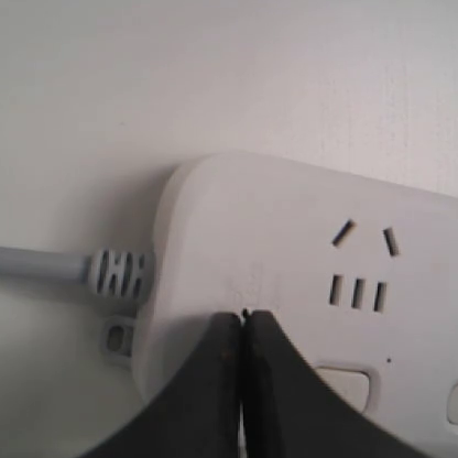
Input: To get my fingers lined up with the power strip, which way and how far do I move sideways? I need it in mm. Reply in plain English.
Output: My estimate is 51mm right.
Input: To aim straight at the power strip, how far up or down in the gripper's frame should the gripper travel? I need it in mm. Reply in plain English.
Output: A correction of 3mm up.
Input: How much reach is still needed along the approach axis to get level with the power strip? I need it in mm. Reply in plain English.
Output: Approximately 24mm.
